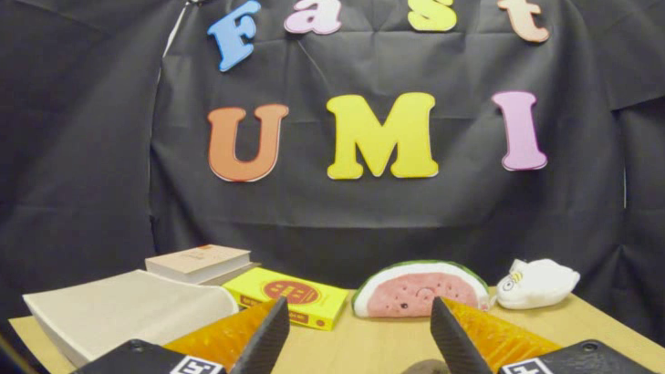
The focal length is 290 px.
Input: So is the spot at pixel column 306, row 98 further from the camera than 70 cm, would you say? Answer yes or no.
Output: Yes
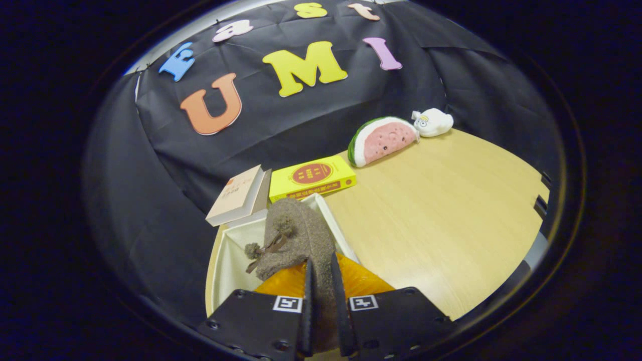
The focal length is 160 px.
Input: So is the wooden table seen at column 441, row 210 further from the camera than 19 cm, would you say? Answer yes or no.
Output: Yes
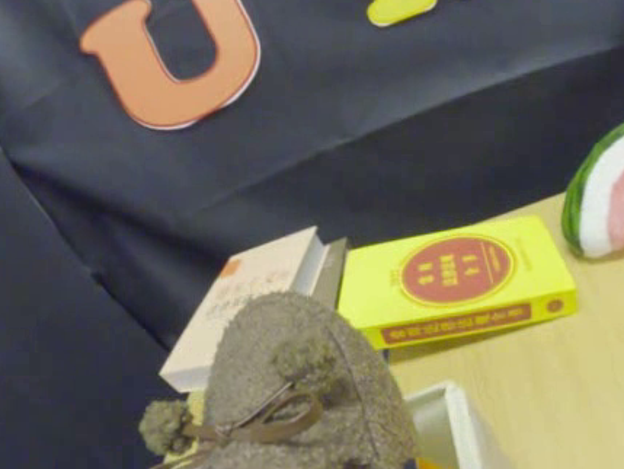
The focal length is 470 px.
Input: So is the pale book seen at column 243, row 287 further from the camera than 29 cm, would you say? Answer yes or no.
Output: Yes
